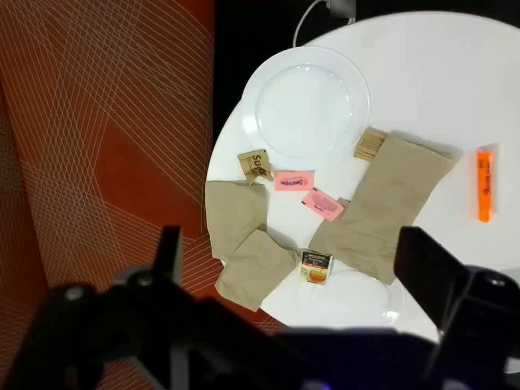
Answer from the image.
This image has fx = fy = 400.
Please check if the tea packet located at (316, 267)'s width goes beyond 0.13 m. no
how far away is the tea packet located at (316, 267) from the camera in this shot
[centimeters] Roughly 70.0 cm.
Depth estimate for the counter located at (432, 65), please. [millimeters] The counter located at (432, 65) sits about 535 mm away.
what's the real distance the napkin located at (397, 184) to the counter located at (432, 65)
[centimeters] ~17.8 cm
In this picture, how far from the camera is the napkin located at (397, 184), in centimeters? It's 61.4 cm away.
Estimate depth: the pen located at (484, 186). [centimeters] Maybe 58.3 cm.
